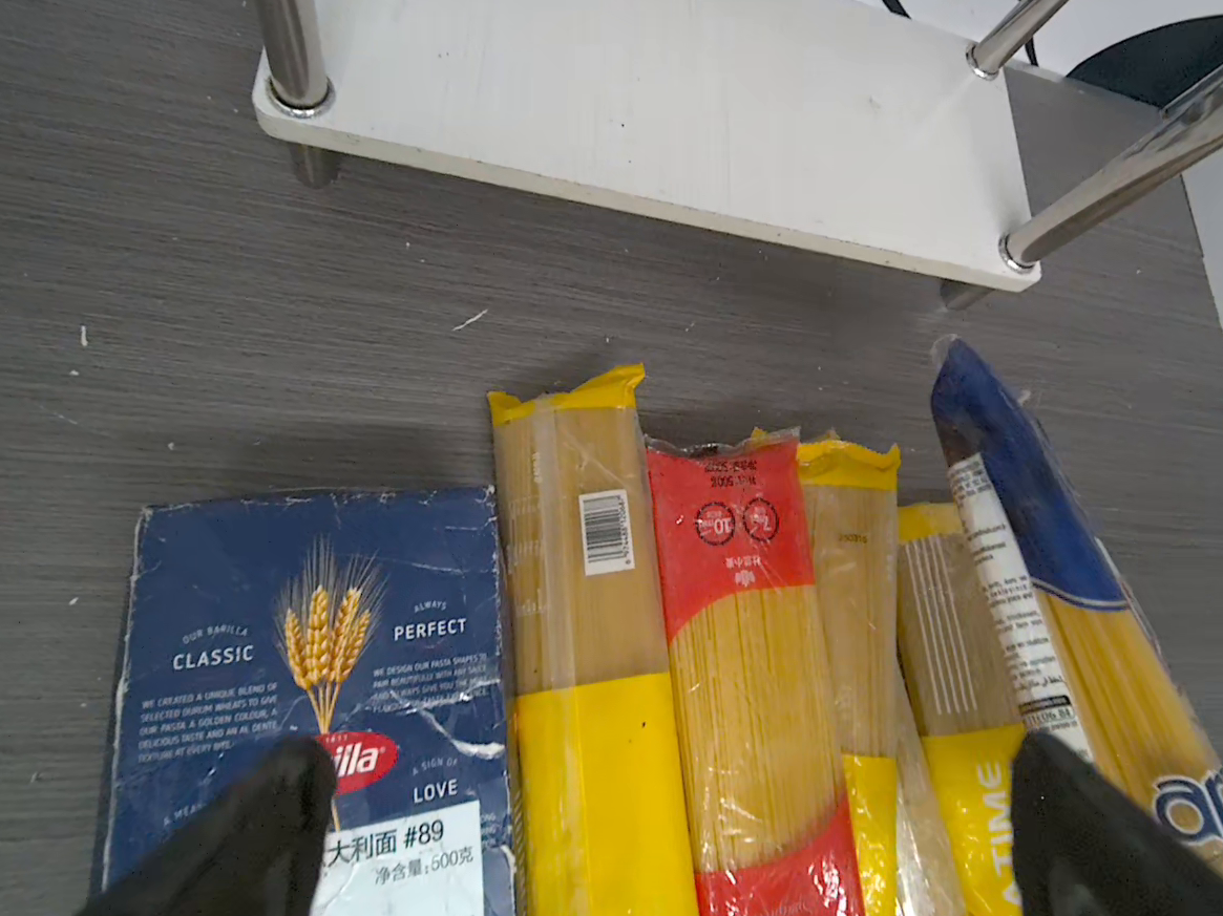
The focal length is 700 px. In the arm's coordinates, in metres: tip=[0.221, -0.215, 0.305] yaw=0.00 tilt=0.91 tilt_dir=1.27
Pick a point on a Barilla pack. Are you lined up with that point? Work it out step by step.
Barilla pack: pixel (303, 638)
Where the gripper would land if lowered vertically: (464, 721)
Gap right in the picture: about -0.064 m
Gap up in the picture: about 0.029 m
Picture right, in the arm's axes = (cos(yaw), sin(yaw)) = (cos(0.00), sin(0.00)) = (1.000, 0.000)
Picture up, in the arm's axes = (-sin(yaw), cos(yaw)) = (0.000, 1.000)
Move = gap right * picture right + gap up * picture up = -0.064 * (1.000, 0.000) + 0.029 * (0.000, 1.000) = (-0.064, 0.029) m
New position = tip + move = (0.221, -0.215) + (-0.064, 0.029) = (0.157, -0.186) m
Length of the move = sqrt((-0.064)^2 + 0.029^2) = 0.070 m
Lined up (within 0.02 m)? 0.070 >= 0.02, so no
